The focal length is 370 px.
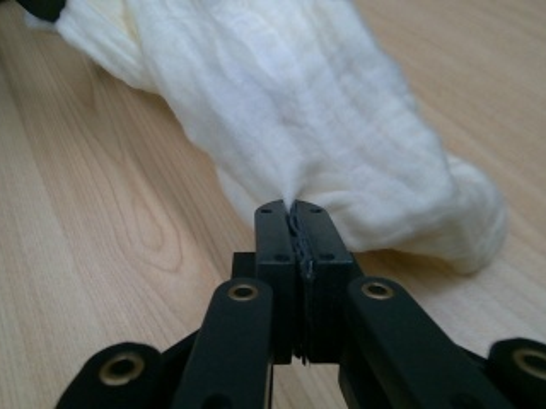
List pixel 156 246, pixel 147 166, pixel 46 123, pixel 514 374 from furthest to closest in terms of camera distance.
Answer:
pixel 46 123, pixel 147 166, pixel 156 246, pixel 514 374

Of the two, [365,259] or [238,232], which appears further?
[238,232]

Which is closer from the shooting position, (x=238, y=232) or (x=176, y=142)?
(x=238, y=232)

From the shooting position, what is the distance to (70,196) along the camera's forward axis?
172 mm

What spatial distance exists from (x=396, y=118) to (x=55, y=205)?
154 millimetres

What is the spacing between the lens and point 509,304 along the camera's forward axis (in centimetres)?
13.2

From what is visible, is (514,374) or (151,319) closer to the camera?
(514,374)

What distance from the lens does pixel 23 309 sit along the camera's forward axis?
14.5 centimetres

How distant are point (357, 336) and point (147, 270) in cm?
10.7

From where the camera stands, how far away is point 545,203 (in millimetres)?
151

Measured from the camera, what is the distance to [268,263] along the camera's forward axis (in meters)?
0.076

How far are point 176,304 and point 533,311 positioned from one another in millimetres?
126

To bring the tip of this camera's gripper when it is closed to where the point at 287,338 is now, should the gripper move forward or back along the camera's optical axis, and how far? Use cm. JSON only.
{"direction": "back", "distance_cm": 3.5}

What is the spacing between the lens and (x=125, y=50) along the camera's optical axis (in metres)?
0.173

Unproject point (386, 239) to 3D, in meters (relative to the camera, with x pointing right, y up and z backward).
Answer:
(0.033, -0.010, -0.112)

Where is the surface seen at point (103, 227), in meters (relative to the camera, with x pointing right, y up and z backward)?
(-0.076, -0.010, -0.162)

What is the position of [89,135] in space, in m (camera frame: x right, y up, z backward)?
(-0.098, 0.037, -0.193)

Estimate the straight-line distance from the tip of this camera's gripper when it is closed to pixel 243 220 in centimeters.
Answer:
4.5

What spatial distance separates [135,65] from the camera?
174mm

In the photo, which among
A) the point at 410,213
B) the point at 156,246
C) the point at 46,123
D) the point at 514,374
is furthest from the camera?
the point at 46,123

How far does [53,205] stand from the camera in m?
0.171

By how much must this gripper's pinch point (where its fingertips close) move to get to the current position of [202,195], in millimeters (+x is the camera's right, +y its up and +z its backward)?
(-36, 11, -53)

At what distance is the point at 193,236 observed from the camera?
15.6cm

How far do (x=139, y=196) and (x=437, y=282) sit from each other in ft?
0.426

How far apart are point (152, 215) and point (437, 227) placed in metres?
0.115

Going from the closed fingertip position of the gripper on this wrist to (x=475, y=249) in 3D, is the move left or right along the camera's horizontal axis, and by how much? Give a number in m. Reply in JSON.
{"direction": "right", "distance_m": 0.063}

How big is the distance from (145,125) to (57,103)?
0.063 meters
